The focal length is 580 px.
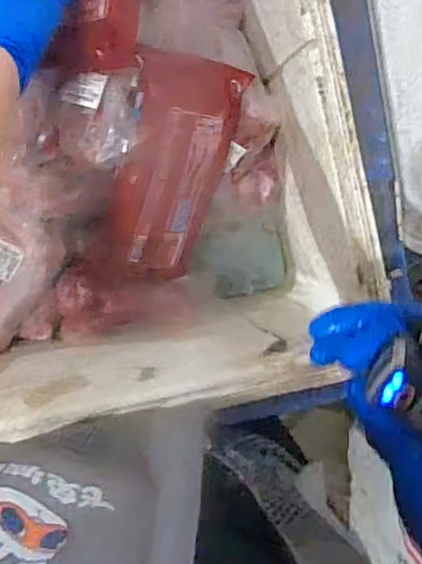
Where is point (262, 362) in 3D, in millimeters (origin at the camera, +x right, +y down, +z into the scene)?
(46, 70, 568)

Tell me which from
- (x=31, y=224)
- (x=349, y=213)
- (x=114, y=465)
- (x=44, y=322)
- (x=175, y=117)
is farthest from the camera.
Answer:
(x=44, y=322)

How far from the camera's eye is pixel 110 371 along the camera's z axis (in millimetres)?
587

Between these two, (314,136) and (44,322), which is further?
(44,322)

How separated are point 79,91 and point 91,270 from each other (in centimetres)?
21.3

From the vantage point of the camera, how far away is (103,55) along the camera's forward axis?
0.554 metres

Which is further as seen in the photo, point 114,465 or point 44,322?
point 44,322

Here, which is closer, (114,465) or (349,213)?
(114,465)

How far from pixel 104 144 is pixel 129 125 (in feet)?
0.109

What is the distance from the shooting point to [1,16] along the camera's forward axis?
0.511 metres

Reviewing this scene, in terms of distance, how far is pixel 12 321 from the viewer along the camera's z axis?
0.691 meters

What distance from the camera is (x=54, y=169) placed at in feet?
2.140

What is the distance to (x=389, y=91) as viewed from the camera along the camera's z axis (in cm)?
56.6

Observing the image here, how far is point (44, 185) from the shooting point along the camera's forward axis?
2.140 ft

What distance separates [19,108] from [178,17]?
20.9 centimetres

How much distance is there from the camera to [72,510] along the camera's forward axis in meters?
0.282

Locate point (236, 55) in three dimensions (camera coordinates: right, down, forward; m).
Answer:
(0.030, -0.266, 0.649)

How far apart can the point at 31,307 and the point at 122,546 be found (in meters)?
0.483

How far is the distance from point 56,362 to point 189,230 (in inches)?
8.09

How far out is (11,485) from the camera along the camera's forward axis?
0.273 metres

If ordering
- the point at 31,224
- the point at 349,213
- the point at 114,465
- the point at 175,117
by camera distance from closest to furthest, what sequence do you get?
the point at 114,465 → the point at 349,213 → the point at 175,117 → the point at 31,224

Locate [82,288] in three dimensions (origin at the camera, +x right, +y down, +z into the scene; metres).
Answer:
(-0.154, 0.004, 0.700)

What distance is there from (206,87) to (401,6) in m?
0.212
